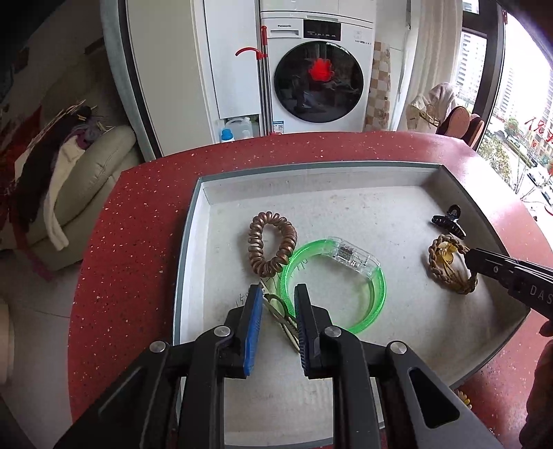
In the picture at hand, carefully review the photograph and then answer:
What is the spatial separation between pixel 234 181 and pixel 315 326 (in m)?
0.156

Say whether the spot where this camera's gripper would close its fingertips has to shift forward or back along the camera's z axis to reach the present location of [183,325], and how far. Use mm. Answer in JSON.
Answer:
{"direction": "back", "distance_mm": 19}

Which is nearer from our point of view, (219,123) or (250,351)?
(250,351)

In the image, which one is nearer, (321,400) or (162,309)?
(321,400)

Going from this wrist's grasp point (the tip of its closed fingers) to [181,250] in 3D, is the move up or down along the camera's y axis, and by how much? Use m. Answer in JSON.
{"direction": "up", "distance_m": 0.025}

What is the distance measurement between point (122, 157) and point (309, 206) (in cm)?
81.2

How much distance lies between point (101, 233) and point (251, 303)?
0.784 ft

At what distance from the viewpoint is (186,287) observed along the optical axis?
0.129m

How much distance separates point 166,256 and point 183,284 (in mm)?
70

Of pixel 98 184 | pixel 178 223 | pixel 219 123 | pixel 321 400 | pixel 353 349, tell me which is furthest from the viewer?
pixel 219 123

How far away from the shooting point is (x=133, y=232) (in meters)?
0.200

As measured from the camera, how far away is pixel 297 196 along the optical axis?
0.695 ft

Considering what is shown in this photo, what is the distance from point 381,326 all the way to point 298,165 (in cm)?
15.6

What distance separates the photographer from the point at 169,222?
0.206 meters

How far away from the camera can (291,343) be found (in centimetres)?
12.7

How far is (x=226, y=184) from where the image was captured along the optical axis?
19.6 centimetres

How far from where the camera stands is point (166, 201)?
228 millimetres

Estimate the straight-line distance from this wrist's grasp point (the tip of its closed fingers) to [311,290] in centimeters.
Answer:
3.1

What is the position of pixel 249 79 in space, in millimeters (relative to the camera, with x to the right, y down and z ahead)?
(-155, -812, 880)

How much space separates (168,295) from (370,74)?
4.410ft

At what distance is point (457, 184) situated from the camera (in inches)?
7.20

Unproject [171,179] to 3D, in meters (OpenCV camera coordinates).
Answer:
(-0.145, -0.077, 0.256)

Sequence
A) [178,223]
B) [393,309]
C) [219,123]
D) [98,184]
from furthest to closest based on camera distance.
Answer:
[219,123] > [98,184] > [178,223] > [393,309]

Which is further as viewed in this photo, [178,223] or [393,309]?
[178,223]

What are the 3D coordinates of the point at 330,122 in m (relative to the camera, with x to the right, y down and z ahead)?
(0.303, -0.665, 1.093)

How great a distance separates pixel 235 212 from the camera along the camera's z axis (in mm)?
202

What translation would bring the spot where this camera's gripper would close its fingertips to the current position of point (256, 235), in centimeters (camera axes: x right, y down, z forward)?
(-1.7, -3.5, 3.5)
